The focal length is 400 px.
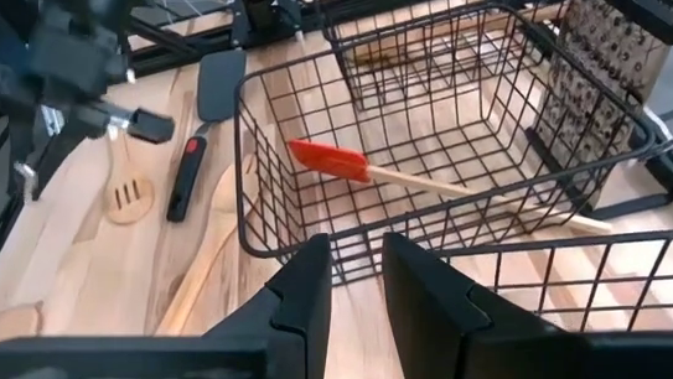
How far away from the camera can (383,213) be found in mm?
415

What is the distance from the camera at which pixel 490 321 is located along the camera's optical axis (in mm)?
62

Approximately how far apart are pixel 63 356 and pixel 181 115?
622 millimetres

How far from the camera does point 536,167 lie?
413 mm

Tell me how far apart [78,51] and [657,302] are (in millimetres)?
471

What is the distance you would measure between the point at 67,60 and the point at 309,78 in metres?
0.37

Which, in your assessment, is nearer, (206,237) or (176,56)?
(206,237)

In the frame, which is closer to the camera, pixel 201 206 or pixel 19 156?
pixel 19 156

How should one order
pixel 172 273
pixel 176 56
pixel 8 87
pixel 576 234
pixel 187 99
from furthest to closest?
pixel 176 56 > pixel 187 99 > pixel 172 273 > pixel 576 234 > pixel 8 87

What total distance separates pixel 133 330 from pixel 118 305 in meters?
0.04

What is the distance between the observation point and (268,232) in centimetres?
42.9

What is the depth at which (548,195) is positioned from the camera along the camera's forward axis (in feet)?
1.29

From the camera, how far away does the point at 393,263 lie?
92mm

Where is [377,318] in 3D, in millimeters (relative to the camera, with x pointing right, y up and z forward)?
(35, -111, 348)

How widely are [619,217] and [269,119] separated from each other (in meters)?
0.41

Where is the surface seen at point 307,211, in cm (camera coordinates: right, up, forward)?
(-3.1, -2.3, 43.7)

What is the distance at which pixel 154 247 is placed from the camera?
445 millimetres

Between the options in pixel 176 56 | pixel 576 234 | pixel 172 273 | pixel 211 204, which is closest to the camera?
pixel 576 234

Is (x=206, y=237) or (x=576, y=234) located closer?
(x=576, y=234)

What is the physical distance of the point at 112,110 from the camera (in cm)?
32.8

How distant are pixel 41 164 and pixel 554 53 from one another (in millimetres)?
446

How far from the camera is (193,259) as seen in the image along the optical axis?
0.42 meters

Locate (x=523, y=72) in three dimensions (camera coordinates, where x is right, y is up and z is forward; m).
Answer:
(0.237, 0.149, 0.508)
